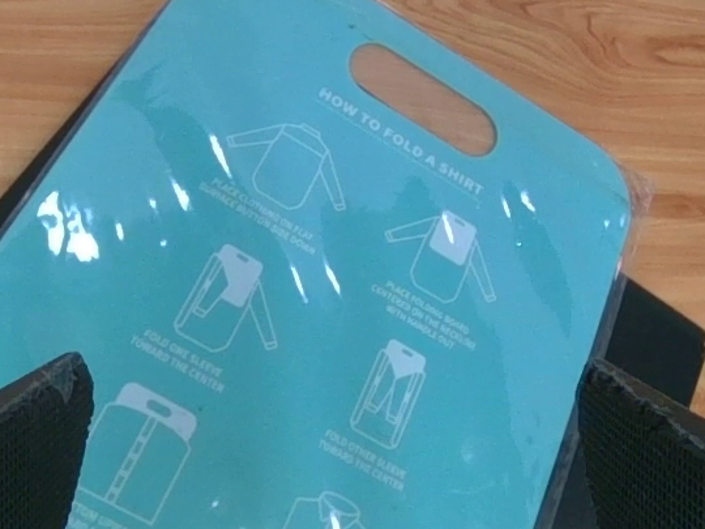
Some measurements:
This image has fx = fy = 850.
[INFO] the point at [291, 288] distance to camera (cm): 36
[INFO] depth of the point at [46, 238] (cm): 33
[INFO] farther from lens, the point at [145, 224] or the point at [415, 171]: point at [415, 171]
